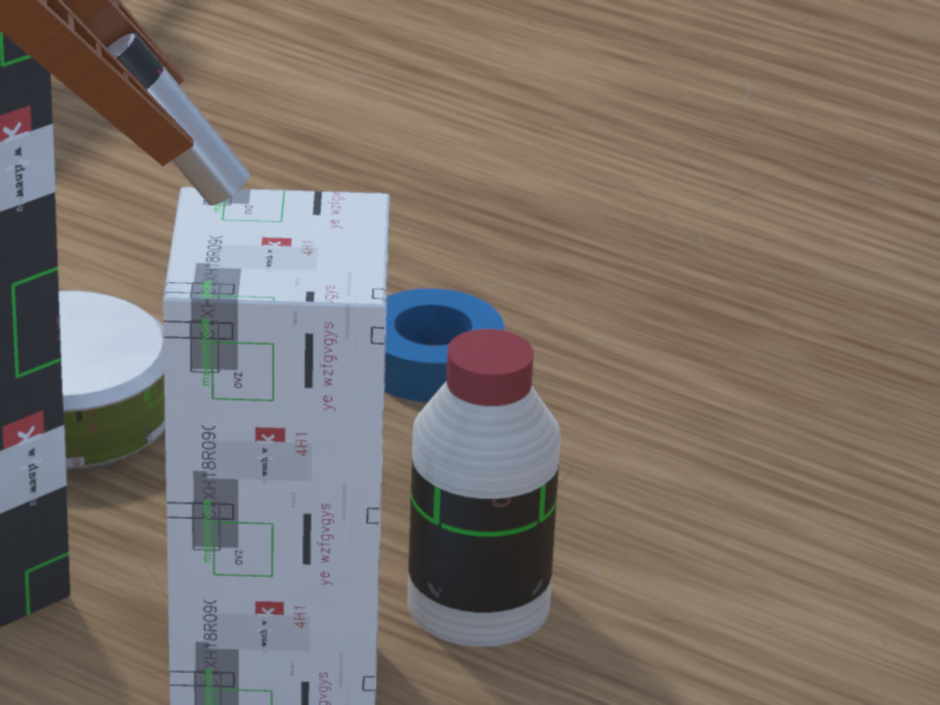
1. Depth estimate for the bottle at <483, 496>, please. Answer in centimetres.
108.8
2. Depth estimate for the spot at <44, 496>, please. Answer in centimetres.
110.7
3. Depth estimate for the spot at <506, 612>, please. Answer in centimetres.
111.6
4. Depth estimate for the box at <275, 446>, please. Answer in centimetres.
98.8
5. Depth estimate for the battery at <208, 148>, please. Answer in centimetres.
83.7
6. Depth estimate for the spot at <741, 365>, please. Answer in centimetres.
129.0
